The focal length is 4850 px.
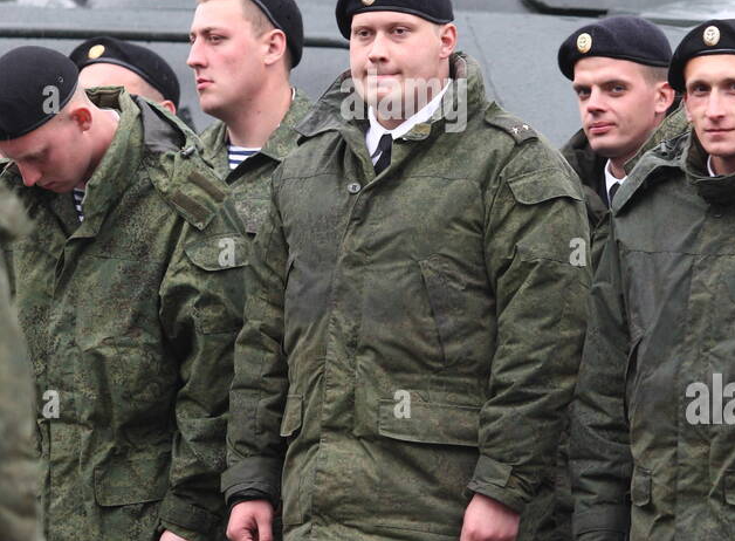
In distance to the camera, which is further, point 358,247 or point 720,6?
point 720,6

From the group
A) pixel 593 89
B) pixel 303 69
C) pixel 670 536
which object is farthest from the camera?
pixel 303 69

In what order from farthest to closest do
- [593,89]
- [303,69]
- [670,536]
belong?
1. [303,69]
2. [593,89]
3. [670,536]

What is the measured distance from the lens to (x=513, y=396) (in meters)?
10.3

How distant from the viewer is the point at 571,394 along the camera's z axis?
1040 centimetres

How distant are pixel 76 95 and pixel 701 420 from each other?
2.03 meters

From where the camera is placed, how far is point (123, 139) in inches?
449

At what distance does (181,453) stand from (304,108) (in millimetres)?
1637

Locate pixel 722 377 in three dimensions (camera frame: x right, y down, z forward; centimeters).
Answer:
(73, 22, 996)

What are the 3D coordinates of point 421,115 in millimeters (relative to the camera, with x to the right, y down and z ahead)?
(121, -344, 10776)

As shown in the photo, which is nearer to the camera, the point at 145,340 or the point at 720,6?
the point at 145,340

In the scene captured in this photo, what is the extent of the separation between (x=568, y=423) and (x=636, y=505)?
0.54 meters

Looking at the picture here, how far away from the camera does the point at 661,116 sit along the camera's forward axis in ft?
40.5

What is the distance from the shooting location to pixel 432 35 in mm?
10966

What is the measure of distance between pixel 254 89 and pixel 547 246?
221 centimetres

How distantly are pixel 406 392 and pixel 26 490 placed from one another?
2939 mm

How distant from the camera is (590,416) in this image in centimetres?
1041

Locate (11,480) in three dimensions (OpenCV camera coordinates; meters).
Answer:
(-0.55, 0.32, 7.50)

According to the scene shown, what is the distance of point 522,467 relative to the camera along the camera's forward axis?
10182mm

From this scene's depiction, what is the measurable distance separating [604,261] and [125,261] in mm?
1328

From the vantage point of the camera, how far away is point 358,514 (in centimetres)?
1034

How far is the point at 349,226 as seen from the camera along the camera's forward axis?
421 inches

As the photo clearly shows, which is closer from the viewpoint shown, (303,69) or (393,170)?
(393,170)
